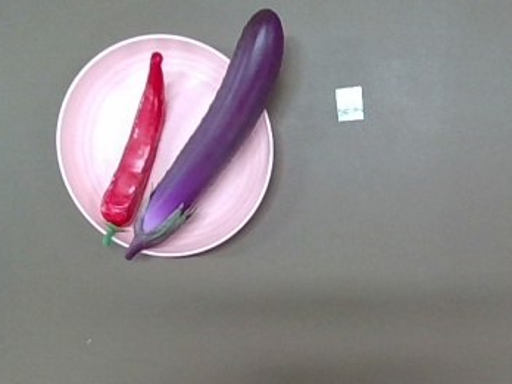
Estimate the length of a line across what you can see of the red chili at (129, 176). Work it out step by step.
Actual size ≈ 15.6 cm
Edge pixels: (107, 243), (162, 81)
Apparent size = √((162 - 107)² + (243 - 81)²) = 171 px
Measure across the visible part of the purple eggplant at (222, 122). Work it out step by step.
Actual size ≈ 22.3 cm
Edge pixels: (153, 246), (280, 22)
Apparent size = √((280 - 153)² + (246 - 22)²) = 257 px
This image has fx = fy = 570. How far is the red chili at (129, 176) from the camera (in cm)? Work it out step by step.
Distance from the camera = focal length × actual size / apparent size = 570 × 15.6 / 171 = 52.0 cm
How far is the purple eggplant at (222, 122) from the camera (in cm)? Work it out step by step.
Distance from the camera = focal length × actual size / apparent size = 570 × 22.3 / 257 = 49.5 cm
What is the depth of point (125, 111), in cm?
53.2
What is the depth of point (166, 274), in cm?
56.1
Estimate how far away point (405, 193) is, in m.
0.546
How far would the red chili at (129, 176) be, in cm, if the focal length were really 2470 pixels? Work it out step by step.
Distance from the camera = focal length × actual size / apparent size = 2470 × 15.6 / 171 = 225.3 cm
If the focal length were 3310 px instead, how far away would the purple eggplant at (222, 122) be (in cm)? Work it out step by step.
Distance from the camera = focal length × actual size / apparent size = 3310 × 22.3 / 257 = 287.2 cm
